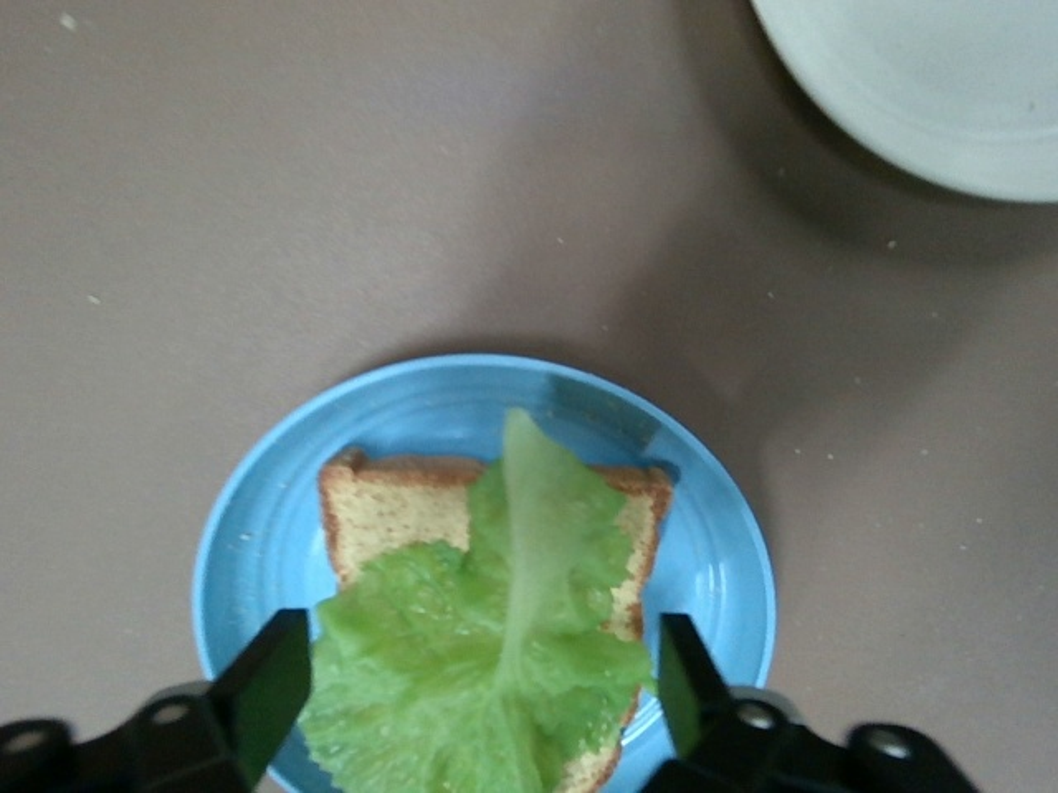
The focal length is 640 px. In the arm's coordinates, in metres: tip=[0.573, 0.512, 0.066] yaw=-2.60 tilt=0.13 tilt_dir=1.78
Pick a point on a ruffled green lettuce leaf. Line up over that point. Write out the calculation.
Ruffled green lettuce leaf: pixel (498, 646)
Where the gripper would land: (490, 631)
Offset right in the image ≈ 0.003 m
Offset up in the image ≈ 0.004 m
Image right, in the arm's axes = (cos(yaw), sin(yaw)) = (cos(-2.60), sin(-2.60)) = (-0.857, -0.516)
Image up, in the arm's axes = (-sin(yaw), cos(yaw)) = (0.516, -0.857)
Move = offset right × image right + offset up × image up = 0.003 × (-0.857, -0.516) + 0.004 × (0.516, -0.857) = (-0.001, -0.005) m
New position = tip + move = (0.573, 0.512) + (-0.001, -0.005) = (0.572, 0.507) m
Distance to move = √((-0.001)² + (-0.005)²) = 0.005 m
Already lined up (within 0.02 m)? 0.005 < 0.02, so yes
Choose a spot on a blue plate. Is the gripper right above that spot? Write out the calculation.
Blue plate: pixel (266, 529)
Where the gripper would land: (490, 631)
Offset right in the image ≈ -0.082 m
Offset up in the image ≈ 0.004 m
Image right, in the arm's axes = (cos(yaw), sin(yaw)) = (cos(-2.60), sin(-2.60)) = (-0.857, -0.516)
Image up, in the arm's axes = (-sin(yaw), cos(yaw)) = (0.516, -0.857)
Move = offset right × image right + offset up × image up = -0.082 × (-0.857, -0.516) + 0.004 × (0.516, -0.857) = (0.072, 0.039) m
New position = tip + move = (0.573, 0.512) + (0.072, 0.039) = (0.645, 0.551) m
Distance to move = √(0.072² + 0.039²) = 0.082 m
Lined up (within 0.02 m)? 0.082 ≥ 0.02, so no
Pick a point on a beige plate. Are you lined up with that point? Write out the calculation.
Beige plate: pixel (926, 85)
Where the gripper would land: (490, 631)
Offset right in the image ≈ 0.125 m
Offset up in the image ≈ 0.141 m
Image right, in the arm's axes = (cos(yaw), sin(yaw)) = (cos(-2.60), sin(-2.60)) = (-0.857, -0.516)
Image up, in the arm's axes = (-sin(yaw), cos(yaw)) = (0.516, -0.857)
Move = offset right × image right + offset up × image up = 0.125 × (-0.857, -0.516) + 0.141 × (0.516, -0.857) = (-0.034, -0.185) m
New position = tip + move = (0.573, 0.512) + (-0.034, -0.185) = (0.539, 0.327) m
Distance to move = √((-0.034)² + (-0.185)²) = 0.188 m
Lined up (within 0.02 m)? 0.188 ≥ 0.02, so no
